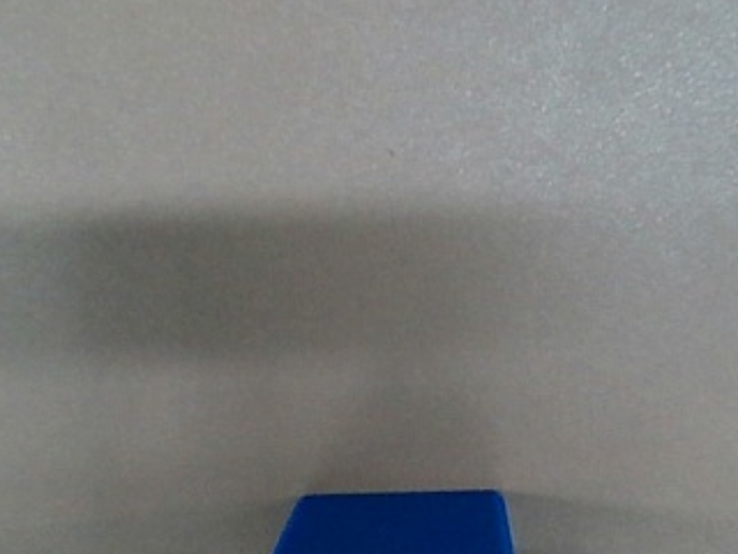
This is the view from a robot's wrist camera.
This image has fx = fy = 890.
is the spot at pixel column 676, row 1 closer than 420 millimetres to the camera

Yes

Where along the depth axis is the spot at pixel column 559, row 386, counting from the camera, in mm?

181 millimetres

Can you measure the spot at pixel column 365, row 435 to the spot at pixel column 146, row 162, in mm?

71 millimetres

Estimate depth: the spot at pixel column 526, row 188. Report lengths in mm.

177 millimetres

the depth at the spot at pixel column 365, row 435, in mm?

186 millimetres

